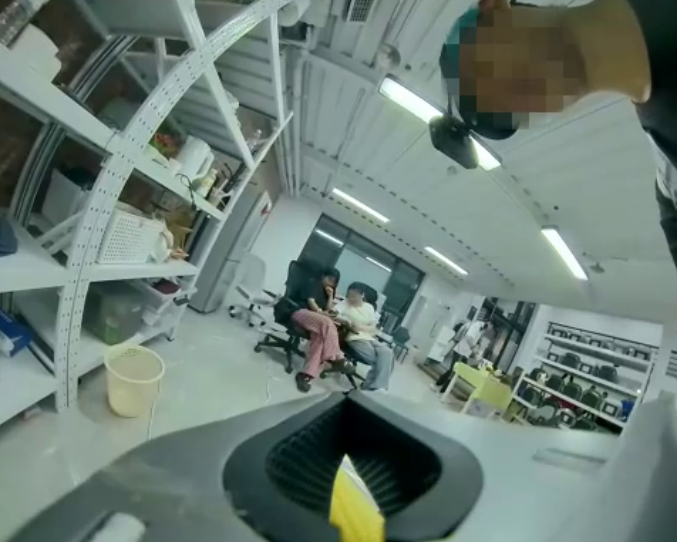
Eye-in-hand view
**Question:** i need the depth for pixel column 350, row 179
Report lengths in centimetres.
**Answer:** About 348.7 cm

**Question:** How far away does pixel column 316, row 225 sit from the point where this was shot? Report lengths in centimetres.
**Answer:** About 472.2 cm

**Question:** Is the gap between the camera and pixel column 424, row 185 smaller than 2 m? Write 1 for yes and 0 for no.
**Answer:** 0

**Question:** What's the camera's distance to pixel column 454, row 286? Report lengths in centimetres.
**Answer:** About 477.4 cm

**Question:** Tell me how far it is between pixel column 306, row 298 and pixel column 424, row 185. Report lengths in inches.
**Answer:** About 91.6 in

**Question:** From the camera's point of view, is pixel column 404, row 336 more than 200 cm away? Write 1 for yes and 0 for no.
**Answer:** 1

